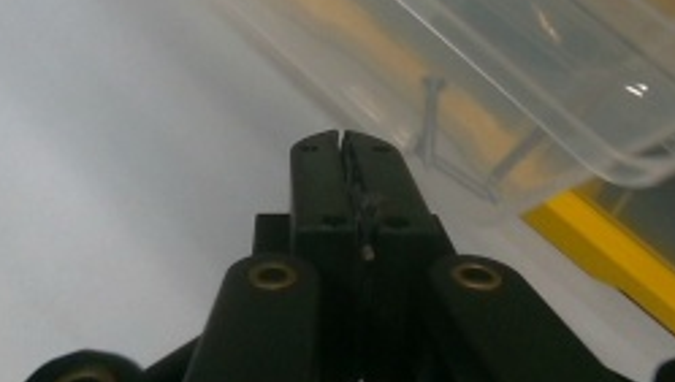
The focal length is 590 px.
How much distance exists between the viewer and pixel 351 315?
8.3 cm

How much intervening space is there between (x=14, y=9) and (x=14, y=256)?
12.2 cm

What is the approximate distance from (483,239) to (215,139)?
0.128m

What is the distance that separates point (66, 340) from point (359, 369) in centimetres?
18.4

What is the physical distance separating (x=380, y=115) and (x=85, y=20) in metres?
0.150

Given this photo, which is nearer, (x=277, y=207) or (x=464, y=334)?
(x=464, y=334)

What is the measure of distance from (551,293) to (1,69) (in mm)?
268

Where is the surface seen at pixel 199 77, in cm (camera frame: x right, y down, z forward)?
(-6.6, -5.4, 27.2)

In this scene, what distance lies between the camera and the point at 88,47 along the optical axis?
0.267m

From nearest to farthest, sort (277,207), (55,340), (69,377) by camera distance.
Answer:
1. (69,377)
2. (55,340)
3. (277,207)

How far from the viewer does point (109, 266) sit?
23.9 centimetres

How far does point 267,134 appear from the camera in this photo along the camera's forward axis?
10.59 inches

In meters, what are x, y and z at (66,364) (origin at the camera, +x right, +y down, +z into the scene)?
(-0.028, 0.018, 0.060)

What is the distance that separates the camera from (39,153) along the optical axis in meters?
0.247

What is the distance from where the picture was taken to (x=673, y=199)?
220mm

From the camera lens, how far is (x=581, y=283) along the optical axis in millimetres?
273

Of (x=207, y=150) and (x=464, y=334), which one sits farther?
(x=207, y=150)

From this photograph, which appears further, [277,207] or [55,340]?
[277,207]

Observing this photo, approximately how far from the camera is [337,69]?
0.281 m

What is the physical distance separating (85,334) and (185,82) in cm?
11.9

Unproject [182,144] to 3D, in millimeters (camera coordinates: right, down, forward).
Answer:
(-70, -21, 260)

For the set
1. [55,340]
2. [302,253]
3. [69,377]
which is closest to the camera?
[69,377]

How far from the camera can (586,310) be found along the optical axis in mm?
269
